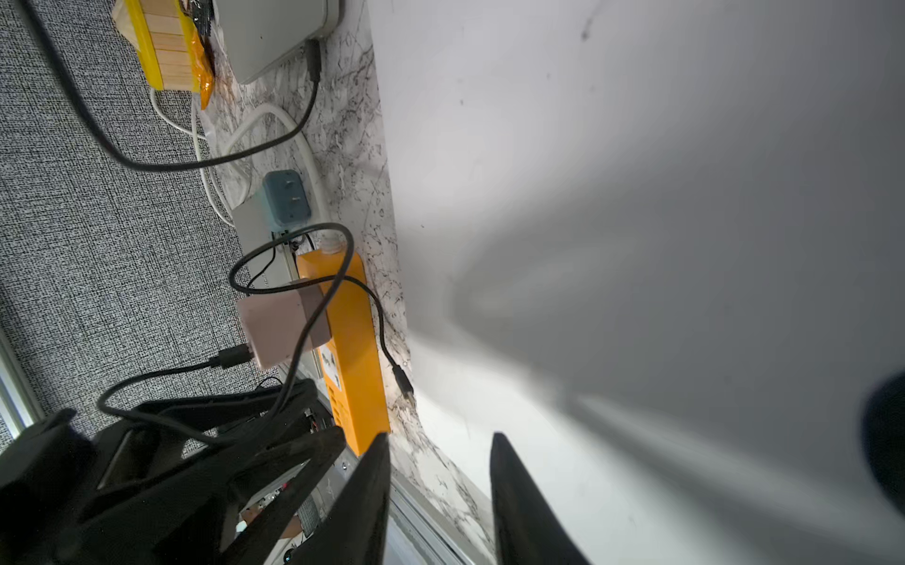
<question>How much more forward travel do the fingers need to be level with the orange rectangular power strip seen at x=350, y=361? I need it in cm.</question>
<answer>approximately 11.8 centimetres</answer>
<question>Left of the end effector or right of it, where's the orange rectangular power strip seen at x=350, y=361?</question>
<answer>left</answer>
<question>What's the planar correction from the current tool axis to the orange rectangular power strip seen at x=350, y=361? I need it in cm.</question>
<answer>left by 6.9 centimetres, down by 6.9 centimetres</answer>
